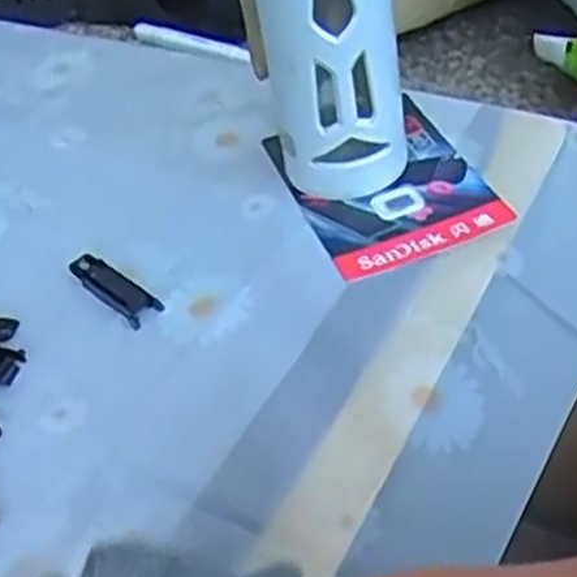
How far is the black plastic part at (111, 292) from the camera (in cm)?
49.2
